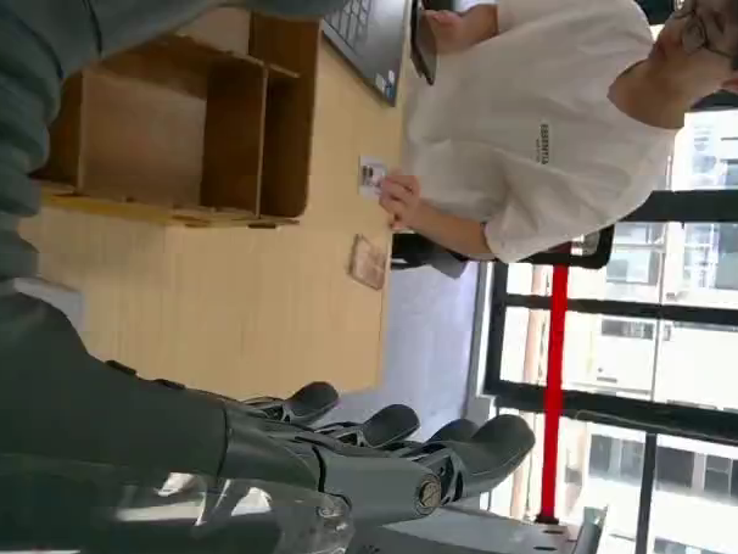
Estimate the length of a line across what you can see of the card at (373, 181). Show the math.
Real size ~ 5.4 cm
Opposite edges: (373, 158), (373, 199)
Apparent size = 199 - 158 = 41 px
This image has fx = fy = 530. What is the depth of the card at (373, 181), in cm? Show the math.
Depth = focal length * real size / apparent size = 530 * 5.4 / 41 = 69.8 cm
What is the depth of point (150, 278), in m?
0.41
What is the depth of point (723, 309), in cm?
298.4
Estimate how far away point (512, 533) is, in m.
1.28
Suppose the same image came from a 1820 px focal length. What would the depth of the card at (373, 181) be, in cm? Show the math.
Depth = focal length * real size / apparent size = 1820 * 5.4 / 41 = 239.7 cm
